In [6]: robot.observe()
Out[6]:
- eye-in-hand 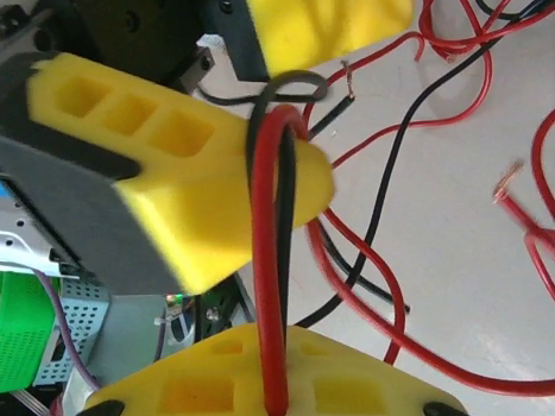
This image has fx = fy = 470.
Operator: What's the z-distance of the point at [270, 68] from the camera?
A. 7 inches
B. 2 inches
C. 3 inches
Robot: A. 7 inches
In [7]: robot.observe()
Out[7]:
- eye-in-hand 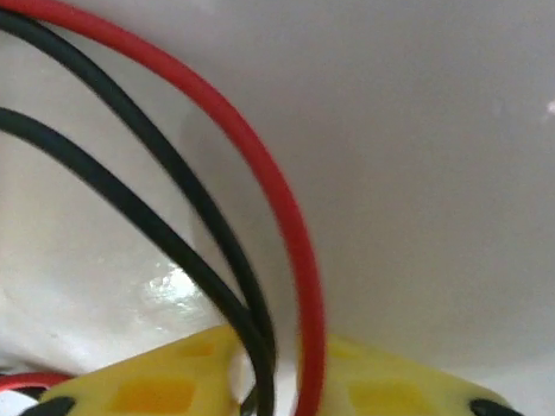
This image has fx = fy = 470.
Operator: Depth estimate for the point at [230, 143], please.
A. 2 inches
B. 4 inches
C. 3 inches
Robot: C. 3 inches
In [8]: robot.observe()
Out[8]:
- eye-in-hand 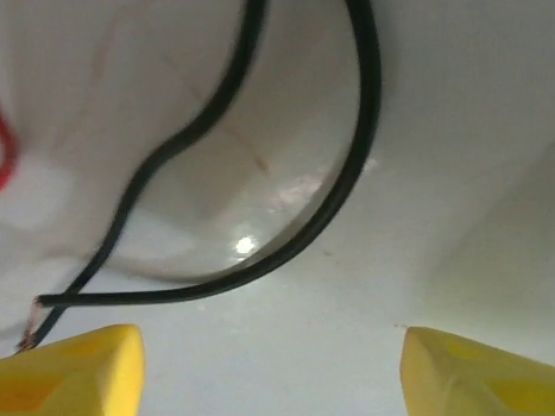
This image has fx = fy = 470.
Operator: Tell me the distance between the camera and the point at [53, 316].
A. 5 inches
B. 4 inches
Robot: A. 5 inches
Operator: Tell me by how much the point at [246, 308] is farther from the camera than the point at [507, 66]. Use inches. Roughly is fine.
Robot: 2 inches.
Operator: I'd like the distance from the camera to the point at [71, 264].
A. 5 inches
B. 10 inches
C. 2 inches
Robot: A. 5 inches
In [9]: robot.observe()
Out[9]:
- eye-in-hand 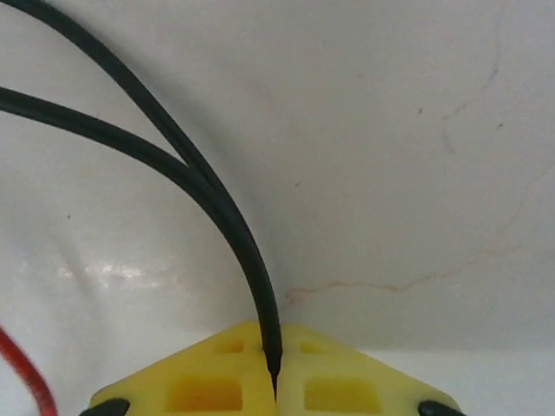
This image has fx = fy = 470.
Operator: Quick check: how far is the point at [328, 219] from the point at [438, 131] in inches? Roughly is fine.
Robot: 1 inch.
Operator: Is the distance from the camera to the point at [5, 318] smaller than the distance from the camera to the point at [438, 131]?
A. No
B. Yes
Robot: A. No
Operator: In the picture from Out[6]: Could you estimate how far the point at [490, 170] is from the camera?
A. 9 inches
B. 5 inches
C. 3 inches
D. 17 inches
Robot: A. 9 inches
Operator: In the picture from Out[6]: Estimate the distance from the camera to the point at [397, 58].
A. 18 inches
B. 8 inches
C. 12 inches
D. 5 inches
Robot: C. 12 inches
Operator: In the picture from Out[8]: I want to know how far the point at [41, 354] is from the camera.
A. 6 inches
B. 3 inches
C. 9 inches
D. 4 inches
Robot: B. 3 inches
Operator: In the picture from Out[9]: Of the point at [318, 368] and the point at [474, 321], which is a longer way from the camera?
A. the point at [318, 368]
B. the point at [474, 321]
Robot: B. the point at [474, 321]
